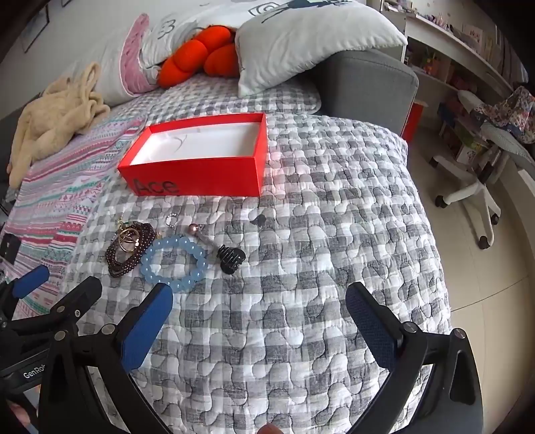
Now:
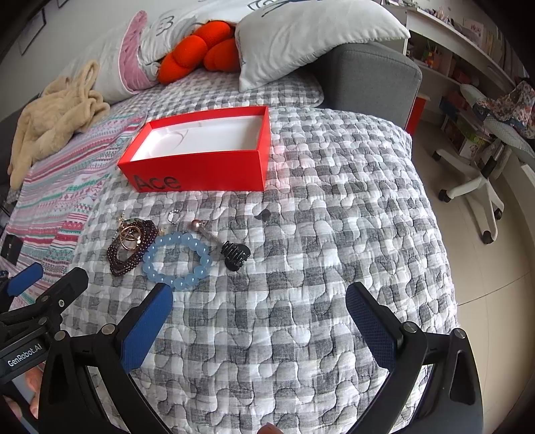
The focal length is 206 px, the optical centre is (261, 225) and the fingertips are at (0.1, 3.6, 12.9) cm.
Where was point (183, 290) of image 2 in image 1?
[180, 292]
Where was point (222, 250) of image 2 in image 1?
[218, 254]
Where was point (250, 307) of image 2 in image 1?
[244, 309]
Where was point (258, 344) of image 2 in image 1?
[252, 345]
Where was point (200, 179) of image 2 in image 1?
[198, 184]
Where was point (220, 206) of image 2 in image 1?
[216, 210]
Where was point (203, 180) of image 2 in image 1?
[201, 185]
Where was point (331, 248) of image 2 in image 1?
[324, 252]
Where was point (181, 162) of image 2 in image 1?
[179, 167]
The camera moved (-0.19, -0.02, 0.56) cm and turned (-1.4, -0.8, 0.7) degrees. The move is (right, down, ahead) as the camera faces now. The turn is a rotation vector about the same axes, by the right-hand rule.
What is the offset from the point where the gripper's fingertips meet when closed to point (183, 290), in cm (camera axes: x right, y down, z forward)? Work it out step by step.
Same point in image 1: (180, 292)
Lens distortion: small
With the camera's turn undone = (180, 292) rotated by (1.4, 0.8, -0.7) degrees = (185, 287)
Shift in y = 287 - 290 = -3 px, too small to triangulate
Estimated depth ~ 17.2 cm
Right of the camera ~ -7.1 cm
Down from the camera ~ 6.0 cm
Offset = (right, down, depth) - fingertips = (-7.1, 6.0, 17.2) - (0.1, 3.6, 12.9) = (-7.2, 2.4, 4.3) cm
Between the fingers? no
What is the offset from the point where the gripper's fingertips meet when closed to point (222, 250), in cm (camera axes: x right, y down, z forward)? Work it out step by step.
Same point in image 1: (218, 254)
Lens distortion: small
With the camera's turn undone = (218, 254) rotated by (1.4, 0.8, -0.7) degrees = (221, 249)
Shift in x = 221 - 222 = -1 px, too small to triangulate
Estimated depth ~ 17.5 cm
Right of the camera = (x - centre x) * depth / focal length = (222 - 261) * 17.5 / 206 = -3.3 cm
Down from the camera = (y - centre y) * depth / focal length = (250 - 225) * 17.5 / 206 = 2.1 cm
Offset = (right, down, depth) - fingertips = (-3.3, 2.1, 17.5) - (0.1, 3.6, 12.9) = (-3.4, -1.5, 4.6) cm
Between the fingers? no
